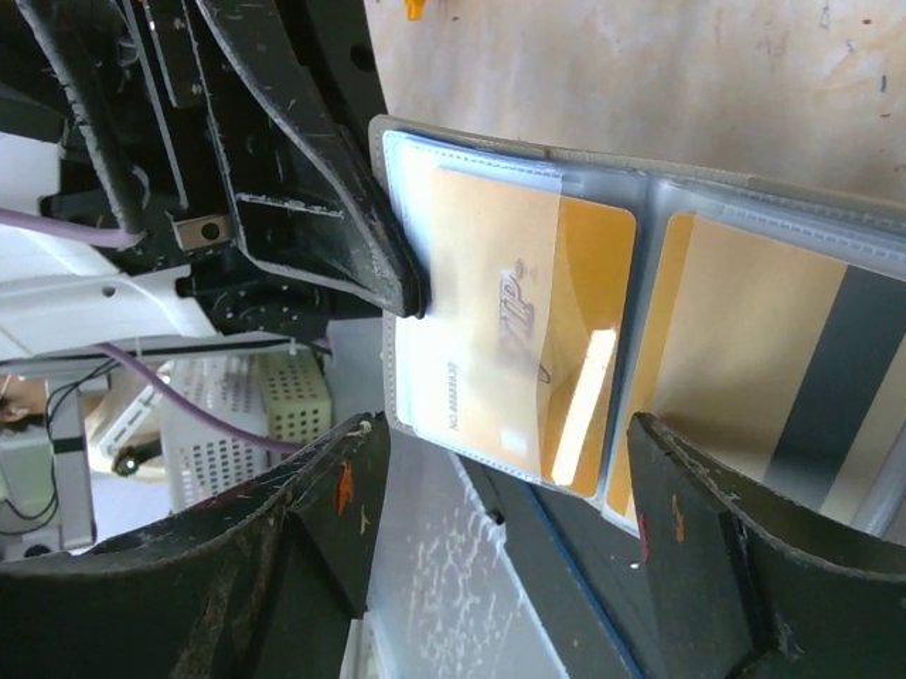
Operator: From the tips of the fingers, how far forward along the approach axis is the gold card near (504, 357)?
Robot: Around 2.4 cm to go.
